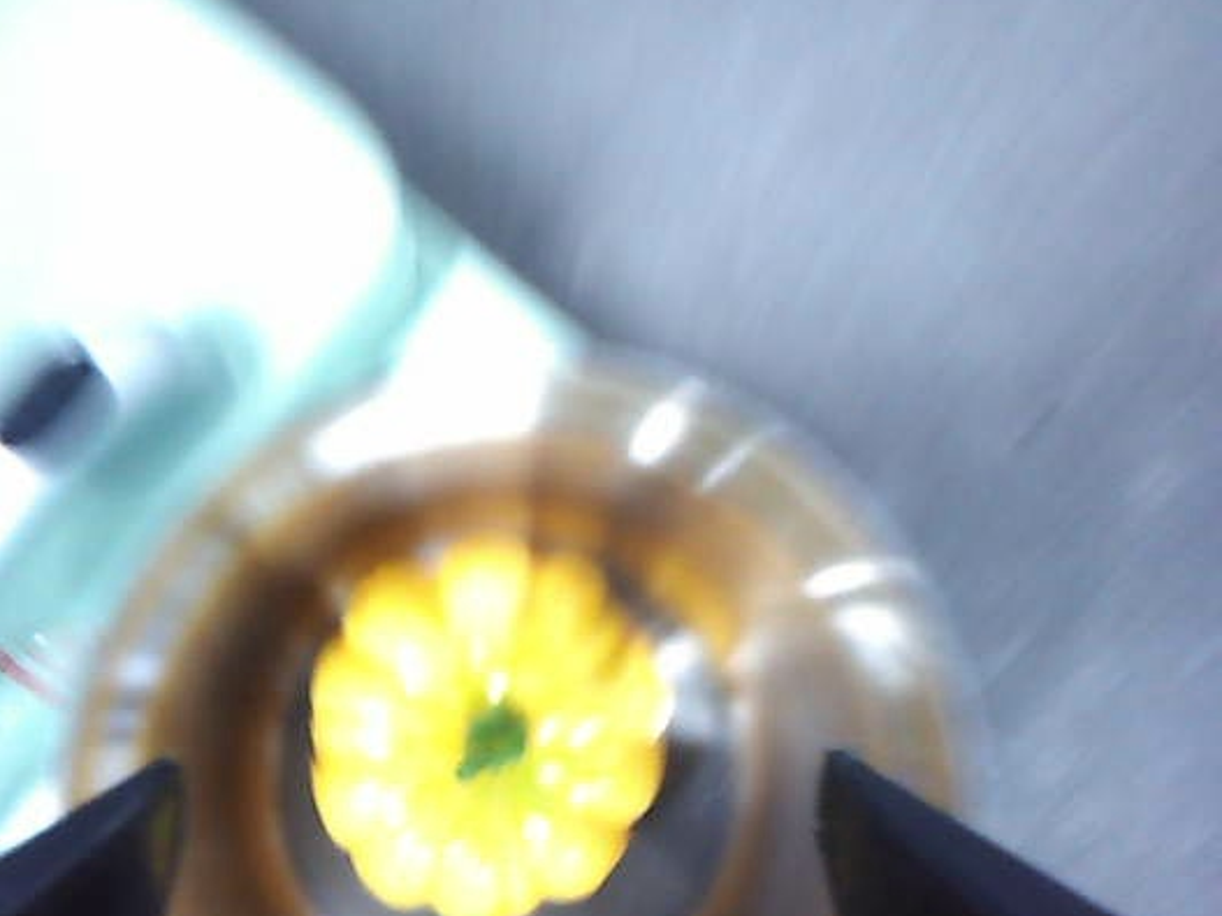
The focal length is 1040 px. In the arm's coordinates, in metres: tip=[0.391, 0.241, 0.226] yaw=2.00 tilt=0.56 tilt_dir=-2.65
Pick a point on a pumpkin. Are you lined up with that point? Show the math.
Pumpkin: pixel (485, 754)
Spot straight below the gripper: (515, 770)
Error right in the picture ≈ -0.006 m
Error up in the picture ≈ 0.003 m
Picture right, in the arm's axes = (cos(yaw), sin(yaw)) = (cos(2.00), sin(2.00)) = (-0.416, 0.909)
Picture up, in the arm's axes = (-sin(yaw), cos(yaw)) = (-0.909, -0.416)
Move = error right × picture right + error up × picture up = -0.006 × (-0.416, 0.909) + 0.003 × (-0.909, -0.416) = (0.000, -0.007) m
Target = tip + move = (0.391, 0.241) + (0.000, -0.007) = (0.391, 0.234) m
Distance to move = √(0.000² + (-0.007)²) = 0.007 m
Lined up (within 0.02 m)? 0.007 < 0.02, so yes
